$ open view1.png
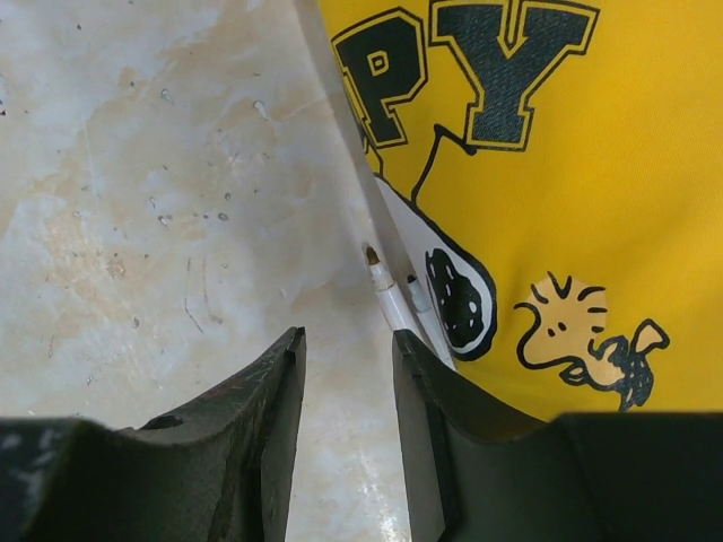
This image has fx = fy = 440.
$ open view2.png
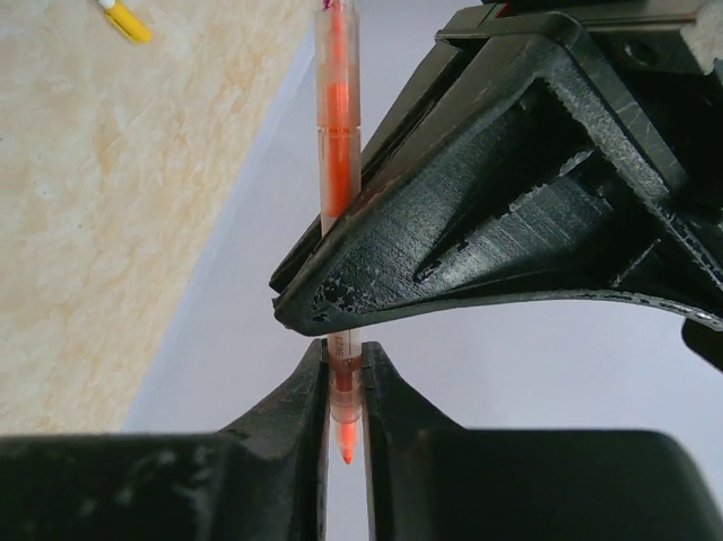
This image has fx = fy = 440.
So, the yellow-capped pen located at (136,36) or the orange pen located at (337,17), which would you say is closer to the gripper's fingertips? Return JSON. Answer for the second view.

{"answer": "orange pen"}

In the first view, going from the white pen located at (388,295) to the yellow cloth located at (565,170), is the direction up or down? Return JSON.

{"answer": "up"}

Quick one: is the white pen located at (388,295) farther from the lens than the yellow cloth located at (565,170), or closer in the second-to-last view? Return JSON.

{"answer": "farther"}

